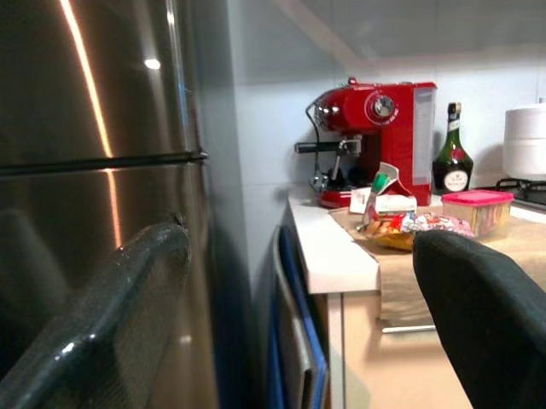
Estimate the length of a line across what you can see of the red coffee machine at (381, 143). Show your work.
Actual span ~ 28.5 cm
Edges: (316, 141), (431, 146)
Apparent span = sqrt((431 - 316)**2 + (146 - 141)**2) = 115 px
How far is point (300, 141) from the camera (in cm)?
94.5
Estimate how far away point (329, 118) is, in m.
0.778
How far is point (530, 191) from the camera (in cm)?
80.9
